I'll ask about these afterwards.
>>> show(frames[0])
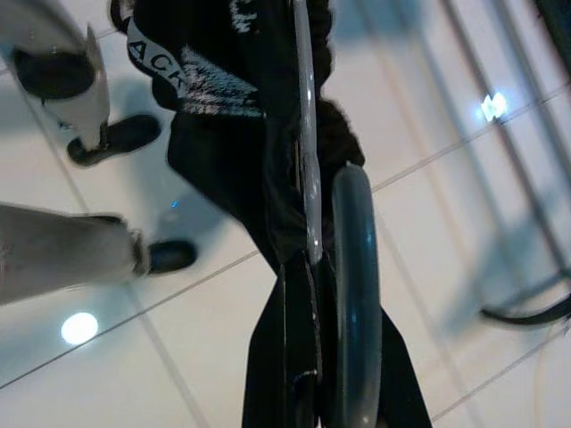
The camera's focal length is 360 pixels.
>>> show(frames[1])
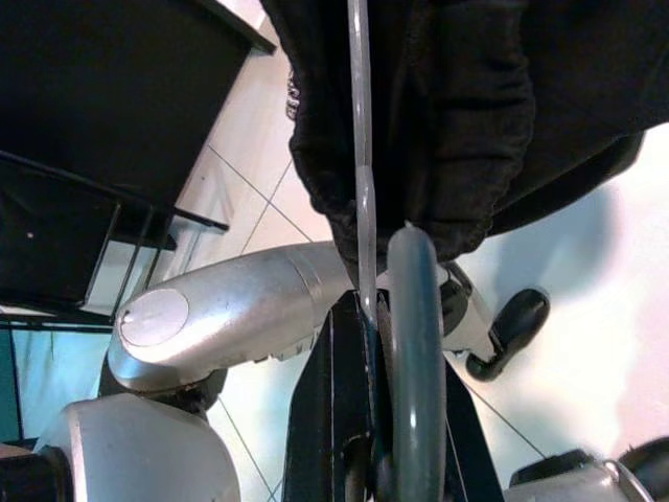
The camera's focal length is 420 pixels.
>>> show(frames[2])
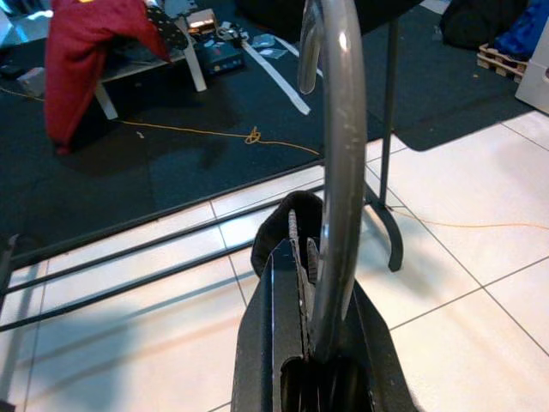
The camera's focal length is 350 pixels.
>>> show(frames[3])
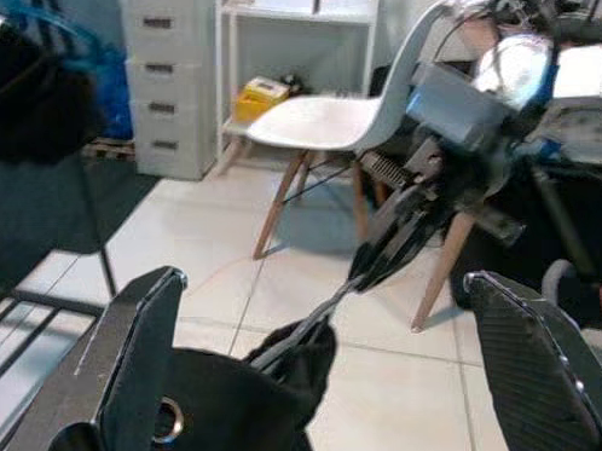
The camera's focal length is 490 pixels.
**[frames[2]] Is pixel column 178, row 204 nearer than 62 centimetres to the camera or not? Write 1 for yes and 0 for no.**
0

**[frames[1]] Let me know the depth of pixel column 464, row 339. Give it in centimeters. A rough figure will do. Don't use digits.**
fifty-five centimetres

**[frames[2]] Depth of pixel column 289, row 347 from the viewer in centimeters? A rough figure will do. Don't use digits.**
six centimetres

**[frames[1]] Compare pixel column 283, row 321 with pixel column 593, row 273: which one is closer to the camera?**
pixel column 283, row 321

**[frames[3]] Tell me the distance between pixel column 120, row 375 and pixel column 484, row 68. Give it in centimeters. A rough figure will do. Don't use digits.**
thirty-four centimetres

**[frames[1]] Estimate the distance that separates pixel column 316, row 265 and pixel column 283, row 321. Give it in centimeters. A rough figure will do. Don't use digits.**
six centimetres

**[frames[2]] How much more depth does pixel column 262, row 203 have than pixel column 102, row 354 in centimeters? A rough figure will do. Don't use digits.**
thirty centimetres

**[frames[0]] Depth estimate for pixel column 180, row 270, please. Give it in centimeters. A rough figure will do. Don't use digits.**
seventy-two centimetres

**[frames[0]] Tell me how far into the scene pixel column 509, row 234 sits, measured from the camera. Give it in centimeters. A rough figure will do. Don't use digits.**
eighty-eight centimetres

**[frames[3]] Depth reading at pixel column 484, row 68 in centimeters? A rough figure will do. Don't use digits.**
thirty-four centimetres

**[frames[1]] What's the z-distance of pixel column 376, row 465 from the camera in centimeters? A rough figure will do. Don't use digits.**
six centimetres

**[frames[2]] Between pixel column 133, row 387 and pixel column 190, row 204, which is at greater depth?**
pixel column 190, row 204

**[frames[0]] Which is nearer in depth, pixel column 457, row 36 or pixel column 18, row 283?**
pixel column 18, row 283

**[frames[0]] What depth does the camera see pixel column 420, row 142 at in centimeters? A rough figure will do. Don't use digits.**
eighty-five centimetres

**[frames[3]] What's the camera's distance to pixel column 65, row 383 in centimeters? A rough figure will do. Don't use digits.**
seven centimetres

